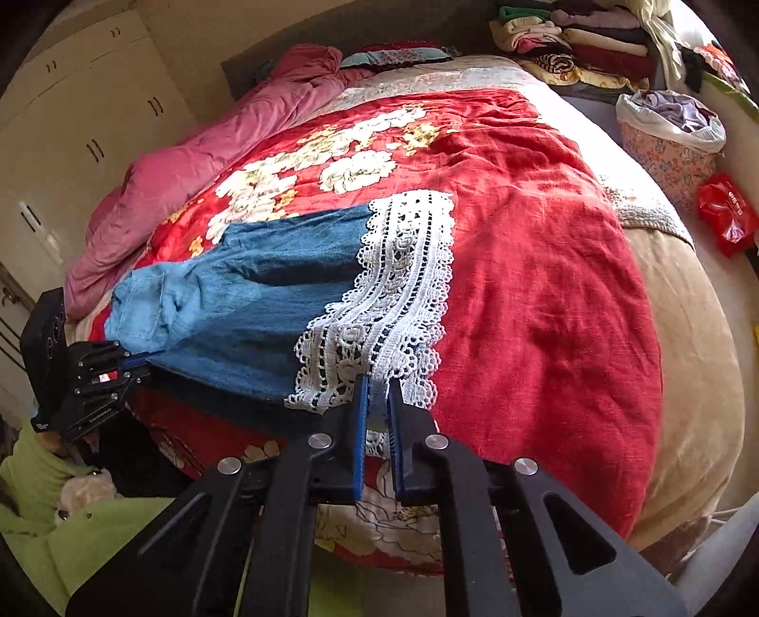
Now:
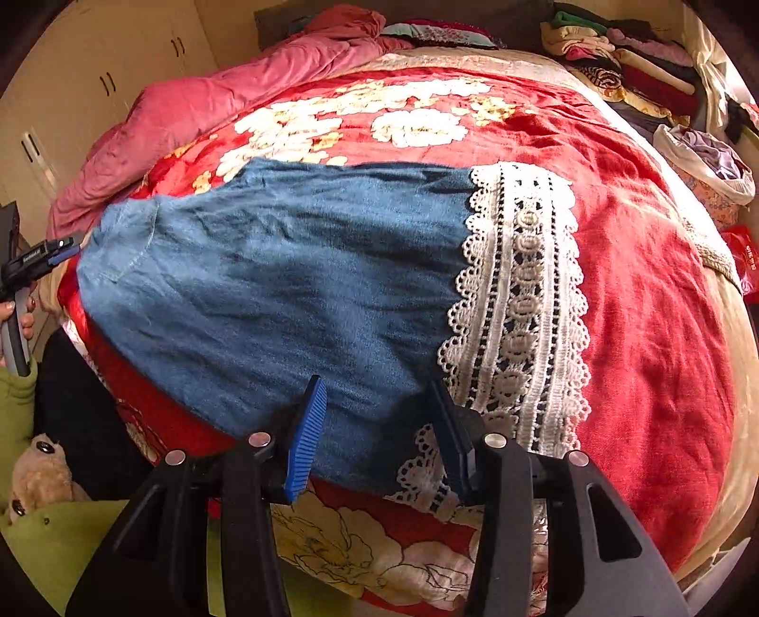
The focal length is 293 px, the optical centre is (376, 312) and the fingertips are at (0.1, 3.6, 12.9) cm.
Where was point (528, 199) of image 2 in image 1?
[409, 213]
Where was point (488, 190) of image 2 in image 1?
[380, 212]
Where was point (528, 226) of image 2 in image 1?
[407, 231]
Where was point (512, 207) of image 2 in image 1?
[396, 220]
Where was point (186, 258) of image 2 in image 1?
[190, 310]
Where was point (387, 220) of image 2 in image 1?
[311, 254]
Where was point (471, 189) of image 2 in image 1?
[368, 215]
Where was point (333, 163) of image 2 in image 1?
[289, 217]
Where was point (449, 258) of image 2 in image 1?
[349, 269]
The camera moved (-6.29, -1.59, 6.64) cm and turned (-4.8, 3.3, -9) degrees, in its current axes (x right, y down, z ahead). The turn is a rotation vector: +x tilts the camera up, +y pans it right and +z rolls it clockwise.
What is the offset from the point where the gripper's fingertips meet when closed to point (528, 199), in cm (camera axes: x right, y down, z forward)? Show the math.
Same point in image 1: (409, 213)
Lens distortion: too large to triangulate
Estimated depth ≈ 14.4 cm
Right of the camera ≈ 8.8 cm
Down from the camera ≈ -6.6 cm
Offset = (right, down, depth) − fingertips = (8.8, -6.6, 14.4) − (0.1, 3.6, 12.9) = (8.7, -10.2, 1.5) cm
Is that point where the fingertips would close? no
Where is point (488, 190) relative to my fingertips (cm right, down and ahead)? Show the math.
Same point in image 1: (380, 212)
Lens distortion: too large to triangulate
Estimated depth ≈ 15.5 cm
Right of the camera ≈ 6.7 cm
Down from the camera ≈ -7.4 cm
Offset = (right, down, depth) − fingertips = (6.7, -7.4, 15.5) − (0.1, 3.6, 12.9) = (6.6, -11.0, 2.6) cm
Is that point where the fingertips would close? no
